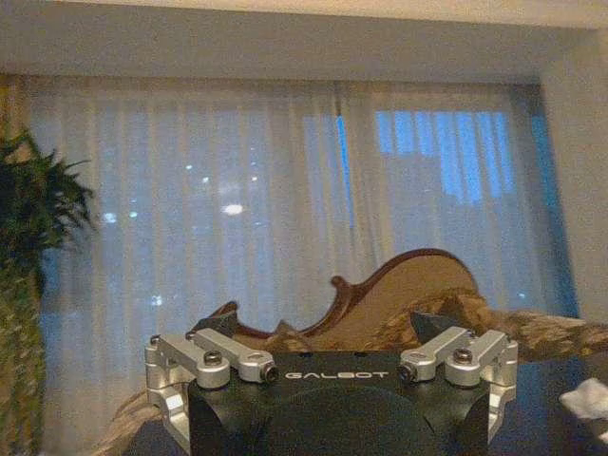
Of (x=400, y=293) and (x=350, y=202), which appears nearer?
(x=400, y=293)

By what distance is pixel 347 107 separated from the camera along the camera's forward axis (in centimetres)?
283.1

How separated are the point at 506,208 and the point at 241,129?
2162 mm

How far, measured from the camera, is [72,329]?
7.438 ft

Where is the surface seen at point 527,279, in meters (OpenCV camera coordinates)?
(1.736, 0.368, 2.902)

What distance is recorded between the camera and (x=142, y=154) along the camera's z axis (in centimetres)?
248.6

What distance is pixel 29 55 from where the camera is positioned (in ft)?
6.64

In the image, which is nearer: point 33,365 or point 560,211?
point 33,365

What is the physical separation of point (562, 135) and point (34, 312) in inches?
124.28

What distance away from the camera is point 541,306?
9.351 feet

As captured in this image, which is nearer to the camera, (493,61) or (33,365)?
(33,365)

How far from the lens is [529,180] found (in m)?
3.07

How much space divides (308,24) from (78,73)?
144.5cm

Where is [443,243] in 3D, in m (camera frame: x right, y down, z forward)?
(1.047, 0.084, 2.839)

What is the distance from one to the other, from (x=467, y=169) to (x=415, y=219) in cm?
62.9

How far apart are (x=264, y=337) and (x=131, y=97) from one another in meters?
1.84

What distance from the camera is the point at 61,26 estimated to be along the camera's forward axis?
5.875ft

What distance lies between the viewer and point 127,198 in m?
2.44

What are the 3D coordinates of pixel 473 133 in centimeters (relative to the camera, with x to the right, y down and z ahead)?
(136.8, -80.7, 302.9)

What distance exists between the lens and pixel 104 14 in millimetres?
1723

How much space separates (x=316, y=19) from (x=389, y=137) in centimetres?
121.5
